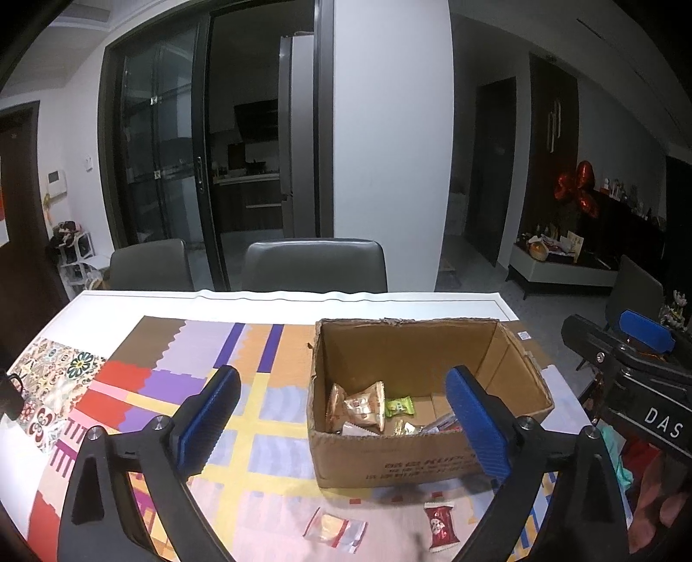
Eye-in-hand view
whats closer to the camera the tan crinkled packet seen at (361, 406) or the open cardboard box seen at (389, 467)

open cardboard box

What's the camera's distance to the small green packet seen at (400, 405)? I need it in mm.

339

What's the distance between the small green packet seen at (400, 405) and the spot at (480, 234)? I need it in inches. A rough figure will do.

121

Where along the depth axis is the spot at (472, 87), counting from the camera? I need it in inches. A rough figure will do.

90

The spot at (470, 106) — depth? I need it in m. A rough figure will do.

2.45

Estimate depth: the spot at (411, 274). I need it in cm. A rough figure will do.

145

